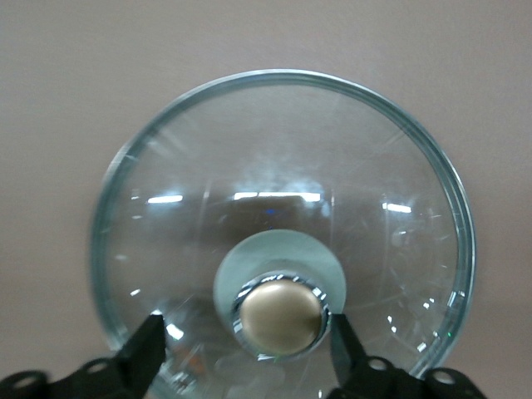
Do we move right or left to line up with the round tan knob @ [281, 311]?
right
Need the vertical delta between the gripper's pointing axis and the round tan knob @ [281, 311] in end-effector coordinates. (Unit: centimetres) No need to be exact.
up by 2
